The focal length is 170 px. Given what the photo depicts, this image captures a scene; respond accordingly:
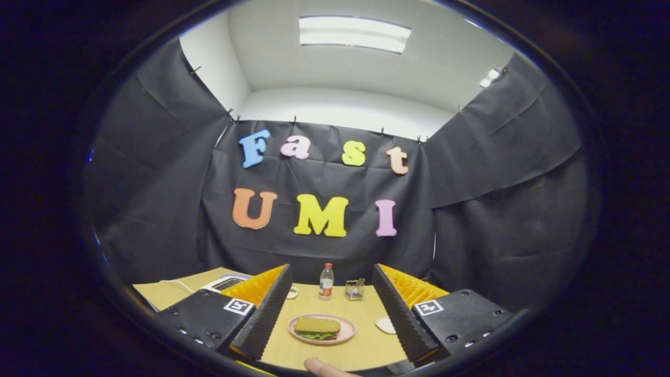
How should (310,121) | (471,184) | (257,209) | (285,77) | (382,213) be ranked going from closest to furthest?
1. (471,184)
2. (257,209)
3. (382,213)
4. (310,121)
5. (285,77)

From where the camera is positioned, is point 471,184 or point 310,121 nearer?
point 471,184

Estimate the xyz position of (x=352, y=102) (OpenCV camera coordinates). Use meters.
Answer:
(0.152, -1.299, 1.847)

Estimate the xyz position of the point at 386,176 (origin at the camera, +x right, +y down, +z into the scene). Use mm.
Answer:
(362, -145, 1275)

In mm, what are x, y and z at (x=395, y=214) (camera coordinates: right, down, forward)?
(407, 189, 1182)

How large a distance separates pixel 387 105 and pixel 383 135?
34.63 inches

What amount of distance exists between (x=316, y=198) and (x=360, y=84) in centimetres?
196.7

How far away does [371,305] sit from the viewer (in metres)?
0.609

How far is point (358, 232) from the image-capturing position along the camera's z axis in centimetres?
112.7

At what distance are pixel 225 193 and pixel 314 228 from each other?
0.716m

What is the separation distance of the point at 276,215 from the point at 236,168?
552 mm

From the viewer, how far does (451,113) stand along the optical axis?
79.11 inches

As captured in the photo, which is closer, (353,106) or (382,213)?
(382,213)

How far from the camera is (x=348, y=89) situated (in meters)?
1.978

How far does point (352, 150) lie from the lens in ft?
4.347

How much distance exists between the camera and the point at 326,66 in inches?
63.18

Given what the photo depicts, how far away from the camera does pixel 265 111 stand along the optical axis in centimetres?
170.2

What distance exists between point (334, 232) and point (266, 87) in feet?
8.357

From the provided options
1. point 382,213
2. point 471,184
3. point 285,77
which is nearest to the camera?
point 471,184

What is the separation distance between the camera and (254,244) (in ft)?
3.175

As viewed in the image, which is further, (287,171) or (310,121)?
(310,121)

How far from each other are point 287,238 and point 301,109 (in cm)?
166.4

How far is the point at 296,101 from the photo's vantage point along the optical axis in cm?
181.3
